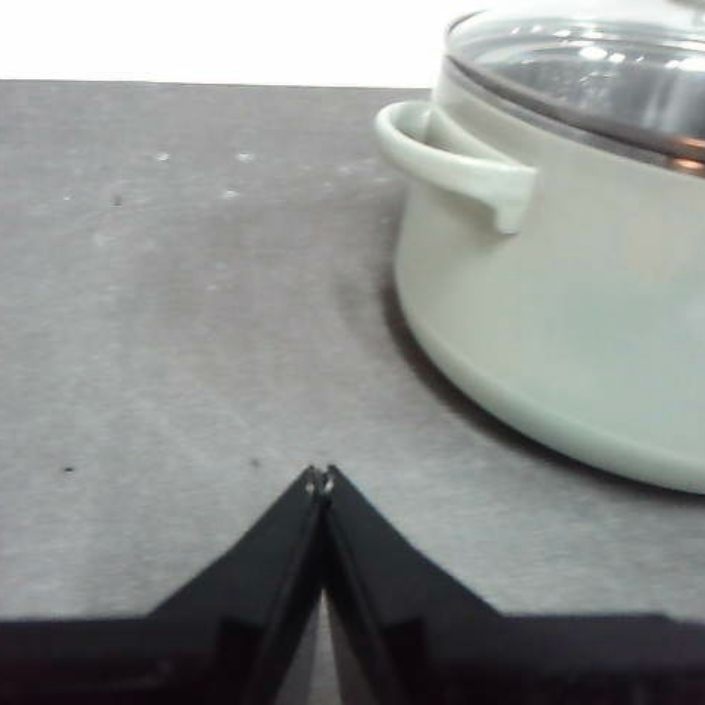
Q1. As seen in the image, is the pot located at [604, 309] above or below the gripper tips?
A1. above

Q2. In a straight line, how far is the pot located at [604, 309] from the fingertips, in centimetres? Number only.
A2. 14.5

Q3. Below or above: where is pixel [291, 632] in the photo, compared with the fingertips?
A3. below

